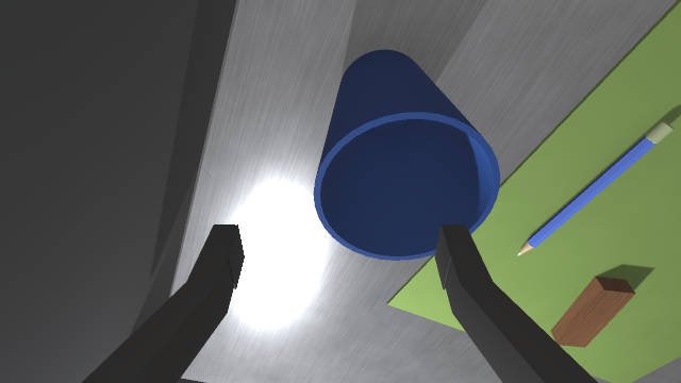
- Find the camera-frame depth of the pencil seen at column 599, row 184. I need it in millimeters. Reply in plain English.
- The distance between the lens and the pencil seen at column 599, row 184 is 310 millimeters.
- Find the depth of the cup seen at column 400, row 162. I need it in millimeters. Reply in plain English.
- The distance between the lens and the cup seen at column 400, row 162 is 259 millimeters.
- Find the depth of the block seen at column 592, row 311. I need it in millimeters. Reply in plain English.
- The distance between the lens and the block seen at column 592, row 311 is 391 millimeters.
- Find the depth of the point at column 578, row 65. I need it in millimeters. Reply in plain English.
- The distance between the lens and the point at column 578, row 65 is 265 millimeters.
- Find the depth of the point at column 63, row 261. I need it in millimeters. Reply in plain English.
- The distance between the lens and the point at column 63, row 261 is 218 millimeters.
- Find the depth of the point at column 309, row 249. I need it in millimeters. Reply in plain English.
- The distance between the lens and the point at column 309, row 249 is 364 millimeters.
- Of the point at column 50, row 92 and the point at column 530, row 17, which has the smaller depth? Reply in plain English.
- Checking the point at column 50, row 92 against the point at column 530, row 17, the one with less depth is the point at column 50, row 92.
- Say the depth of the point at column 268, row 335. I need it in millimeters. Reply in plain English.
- The point at column 268, row 335 is at a depth of 443 millimeters.
